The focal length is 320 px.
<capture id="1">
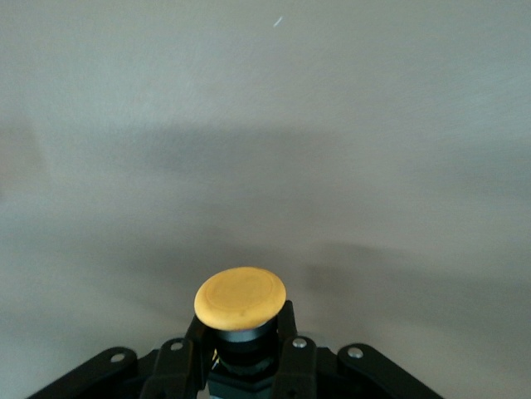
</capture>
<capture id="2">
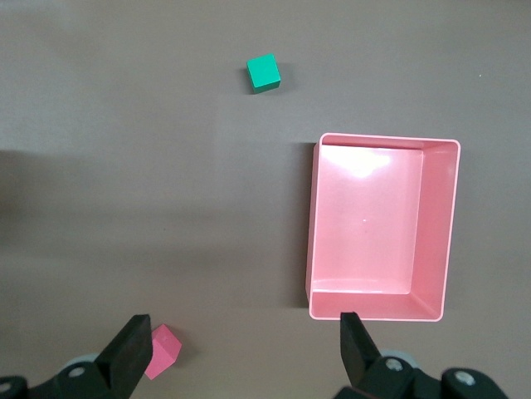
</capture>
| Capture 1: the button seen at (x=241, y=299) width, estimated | 3.8 centimetres |
